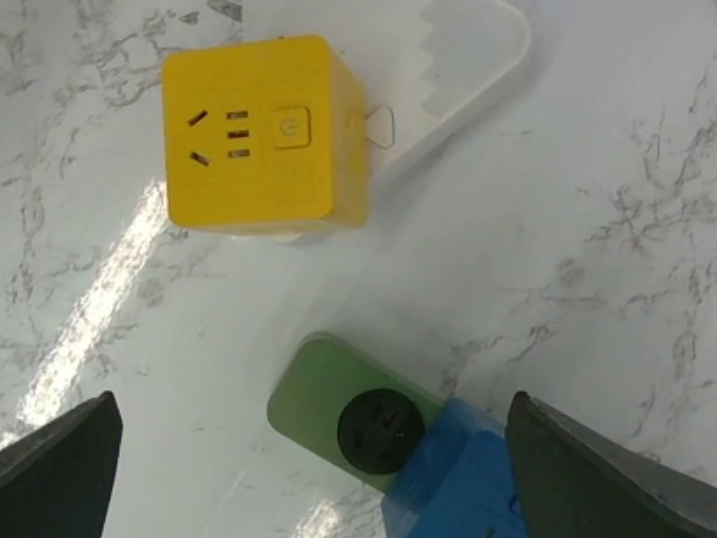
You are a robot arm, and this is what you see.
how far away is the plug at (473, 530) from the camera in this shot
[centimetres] Somewhere near 23.1 centimetres.
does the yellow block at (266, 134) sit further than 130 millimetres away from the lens yes
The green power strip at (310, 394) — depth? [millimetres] Roughly 290 millimetres from the viewpoint.
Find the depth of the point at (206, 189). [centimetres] It's 23.1 centimetres away.
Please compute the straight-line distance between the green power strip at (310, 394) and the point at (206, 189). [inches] Around 4.1 inches.
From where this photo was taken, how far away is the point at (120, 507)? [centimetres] Around 31.4 centimetres.
